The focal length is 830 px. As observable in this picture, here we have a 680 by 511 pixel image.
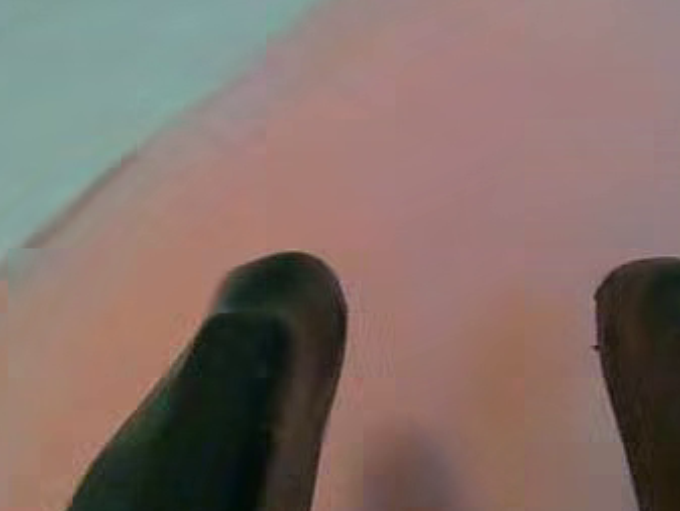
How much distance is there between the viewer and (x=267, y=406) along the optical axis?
69 millimetres

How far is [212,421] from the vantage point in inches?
2.64

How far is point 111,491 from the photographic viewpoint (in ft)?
0.210

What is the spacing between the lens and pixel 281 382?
0.236ft

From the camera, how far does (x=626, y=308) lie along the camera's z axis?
3.75 inches

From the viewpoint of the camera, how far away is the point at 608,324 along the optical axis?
103mm
